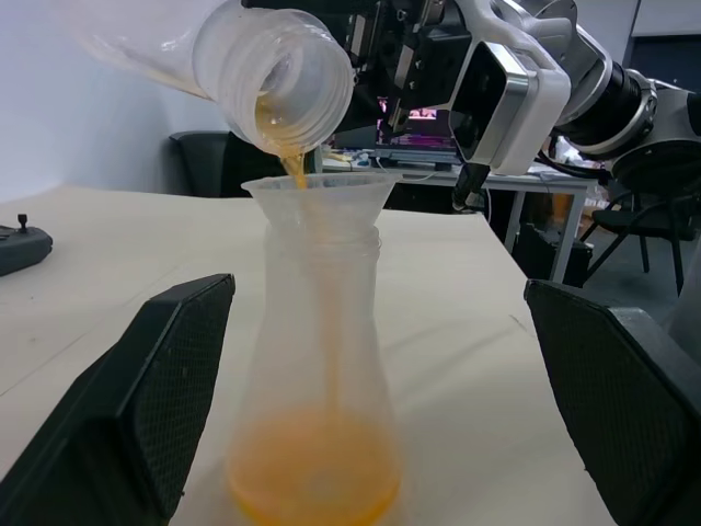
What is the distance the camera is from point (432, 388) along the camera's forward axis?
0.985ft

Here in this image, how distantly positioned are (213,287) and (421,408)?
0.223 metres

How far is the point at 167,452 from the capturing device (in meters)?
0.065

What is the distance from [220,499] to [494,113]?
212 millimetres

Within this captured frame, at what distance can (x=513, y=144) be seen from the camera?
0.577 feet

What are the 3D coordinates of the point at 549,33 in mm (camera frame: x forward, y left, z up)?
(230, -107, 124)

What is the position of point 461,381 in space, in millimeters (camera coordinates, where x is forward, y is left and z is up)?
(311, -80, -87)

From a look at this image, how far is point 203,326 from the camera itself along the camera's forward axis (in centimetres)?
8.0

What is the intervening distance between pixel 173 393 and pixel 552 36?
0.260 m

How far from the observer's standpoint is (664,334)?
0.067 metres

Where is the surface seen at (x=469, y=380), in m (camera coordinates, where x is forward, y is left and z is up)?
(0.313, -0.086, -0.087)

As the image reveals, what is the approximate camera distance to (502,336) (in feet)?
1.241

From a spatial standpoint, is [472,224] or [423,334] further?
[472,224]

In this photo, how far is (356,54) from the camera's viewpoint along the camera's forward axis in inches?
7.26

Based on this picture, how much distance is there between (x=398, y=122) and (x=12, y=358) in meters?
0.328

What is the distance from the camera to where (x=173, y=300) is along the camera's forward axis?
0.074 meters

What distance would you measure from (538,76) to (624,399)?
13.4cm

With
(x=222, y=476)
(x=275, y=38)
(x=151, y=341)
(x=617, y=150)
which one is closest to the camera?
(x=151, y=341)

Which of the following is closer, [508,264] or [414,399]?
[414,399]

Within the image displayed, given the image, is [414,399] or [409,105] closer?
[409,105]

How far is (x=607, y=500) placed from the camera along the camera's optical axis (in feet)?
0.231

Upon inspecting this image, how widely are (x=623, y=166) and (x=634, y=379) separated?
302mm

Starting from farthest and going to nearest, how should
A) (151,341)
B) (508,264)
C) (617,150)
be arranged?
(508,264), (617,150), (151,341)
